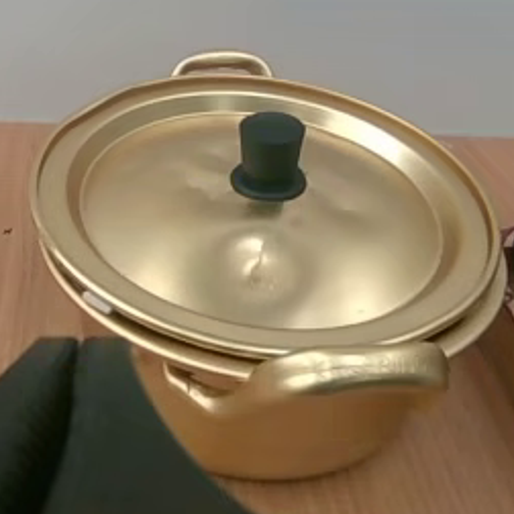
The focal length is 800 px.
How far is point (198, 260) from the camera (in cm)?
26.3
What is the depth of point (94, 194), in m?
0.295
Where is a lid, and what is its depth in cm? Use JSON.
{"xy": [260, 217], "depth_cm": 27.8}
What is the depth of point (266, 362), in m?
0.208
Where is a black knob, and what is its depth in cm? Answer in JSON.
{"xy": [268, 176], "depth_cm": 28.2}
